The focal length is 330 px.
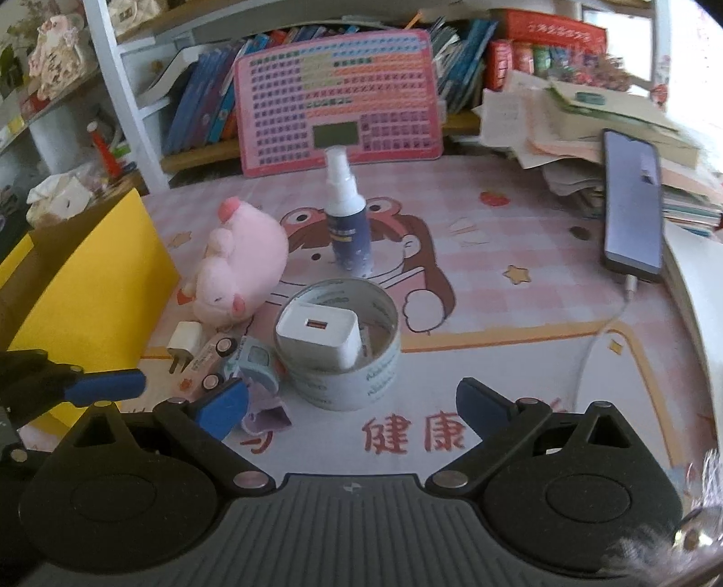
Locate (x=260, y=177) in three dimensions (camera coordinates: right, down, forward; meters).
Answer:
(-0.160, -0.186, 0.507)

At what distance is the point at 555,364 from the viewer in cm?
21.6

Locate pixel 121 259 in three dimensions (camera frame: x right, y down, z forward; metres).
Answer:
(-0.212, -0.032, 0.248)

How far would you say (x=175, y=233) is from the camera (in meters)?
0.42

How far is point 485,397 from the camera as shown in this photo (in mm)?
111

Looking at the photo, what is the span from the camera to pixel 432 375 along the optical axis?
0.23m

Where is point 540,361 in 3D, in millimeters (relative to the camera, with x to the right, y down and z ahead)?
(131, 49, 221)

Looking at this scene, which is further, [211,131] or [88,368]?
[211,131]

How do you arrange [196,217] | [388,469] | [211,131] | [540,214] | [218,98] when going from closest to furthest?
[388,469]
[540,214]
[196,217]
[218,98]
[211,131]

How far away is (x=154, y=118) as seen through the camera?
520 mm

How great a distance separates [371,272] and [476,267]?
0.10 m

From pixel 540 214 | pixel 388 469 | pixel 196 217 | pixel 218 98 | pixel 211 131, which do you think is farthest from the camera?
pixel 211 131

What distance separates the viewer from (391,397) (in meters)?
0.22

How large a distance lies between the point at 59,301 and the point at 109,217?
0.09m

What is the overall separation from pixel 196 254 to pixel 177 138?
1.238ft

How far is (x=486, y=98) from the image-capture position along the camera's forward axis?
1.415ft

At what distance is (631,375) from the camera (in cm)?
19.4

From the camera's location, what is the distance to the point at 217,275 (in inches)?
9.50

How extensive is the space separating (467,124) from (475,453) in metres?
0.54

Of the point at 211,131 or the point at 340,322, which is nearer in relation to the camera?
the point at 340,322

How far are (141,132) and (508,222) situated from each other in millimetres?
617

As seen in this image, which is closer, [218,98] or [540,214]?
[540,214]

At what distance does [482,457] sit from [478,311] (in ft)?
0.69
